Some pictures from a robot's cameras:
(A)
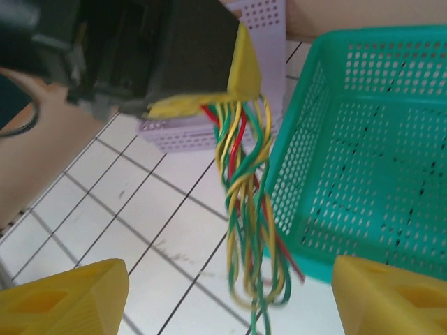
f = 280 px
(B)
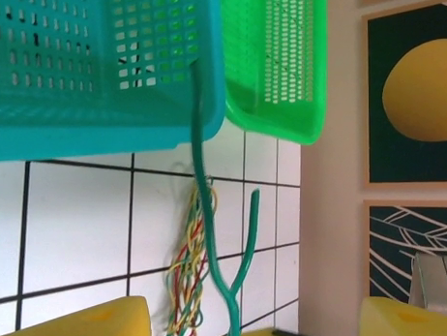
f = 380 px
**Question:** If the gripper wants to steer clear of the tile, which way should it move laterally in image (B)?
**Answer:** Right

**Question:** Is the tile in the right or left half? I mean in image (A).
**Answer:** Left

